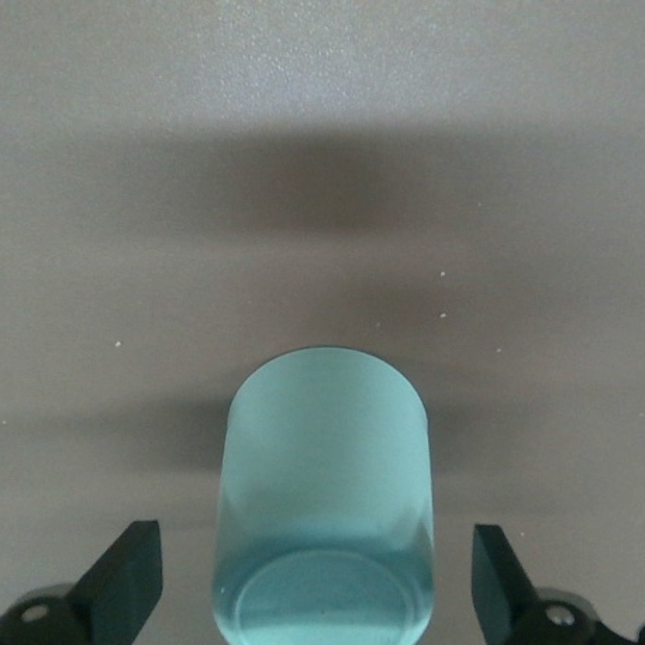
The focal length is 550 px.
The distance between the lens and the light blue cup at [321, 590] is 130 millimetres.
